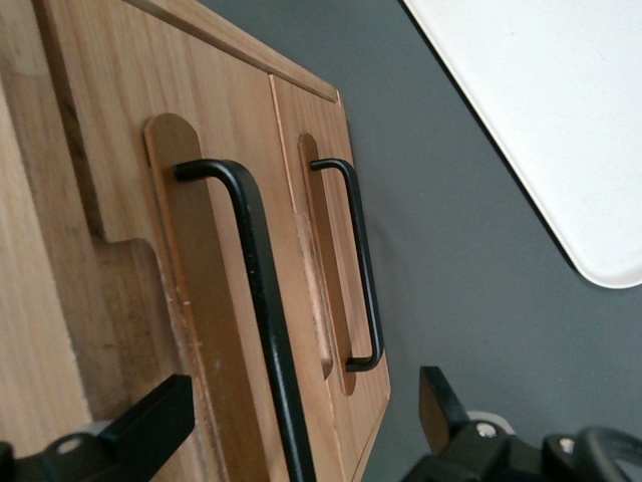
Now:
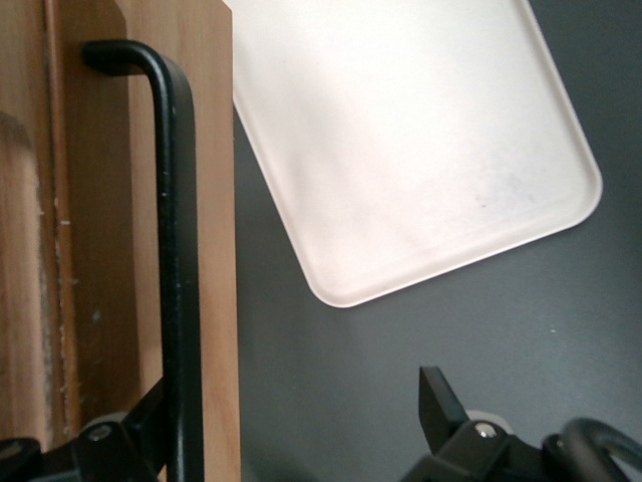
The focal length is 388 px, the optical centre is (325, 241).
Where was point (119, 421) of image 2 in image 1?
on the gripper
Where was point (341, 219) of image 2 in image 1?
[601, 189]
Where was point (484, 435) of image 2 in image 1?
on the gripper
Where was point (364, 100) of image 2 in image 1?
[621, 52]
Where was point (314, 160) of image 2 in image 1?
[560, 130]
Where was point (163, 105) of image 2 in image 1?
moved
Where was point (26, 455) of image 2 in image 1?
on the gripper
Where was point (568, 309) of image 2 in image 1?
out of view
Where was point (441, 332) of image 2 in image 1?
out of view
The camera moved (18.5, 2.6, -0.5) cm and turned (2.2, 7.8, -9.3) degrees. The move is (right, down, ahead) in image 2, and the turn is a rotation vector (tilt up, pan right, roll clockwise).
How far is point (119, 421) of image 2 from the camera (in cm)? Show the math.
Same point in image 1: it moves with the camera, so can't triangulate
Depth by eye: about 11.0 cm
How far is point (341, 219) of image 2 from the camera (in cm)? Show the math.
Same point in image 1: (601, 189)
Lens distortion: small
With the camera's turn undone = (601, 189) rotated by (-2.2, -7.8, 9.3) degrees = (531, 245)
Disparity in x = 531 - 341 = 190 px
Pixels from centre = 531 - 325 = 206 px
Depth = (focal length * move right - pixels from centre * move ahead) / disparity = (388 * 18.5 - 206 * (-0.5)) / 190 = (7178 - (-103)) / 190 = 7281 / 190 = 38.3 cm
